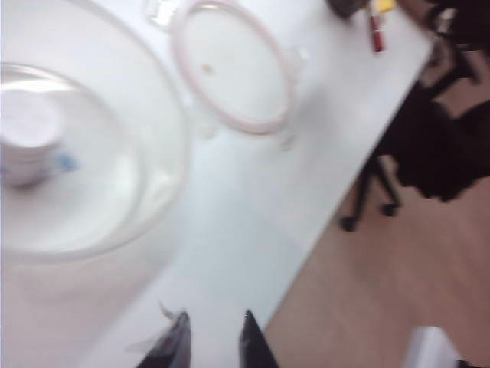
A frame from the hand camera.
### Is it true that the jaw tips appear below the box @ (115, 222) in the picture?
Yes.

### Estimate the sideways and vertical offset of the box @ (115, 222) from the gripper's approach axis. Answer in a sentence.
The alignment correction needed for the box @ (115, 222) in the gripper's own frame is 9 cm to the left and 6 cm down.

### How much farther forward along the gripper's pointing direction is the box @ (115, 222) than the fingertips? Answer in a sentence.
The along-axis distance from the fingertips to the box @ (115, 222) works out to 14 cm.

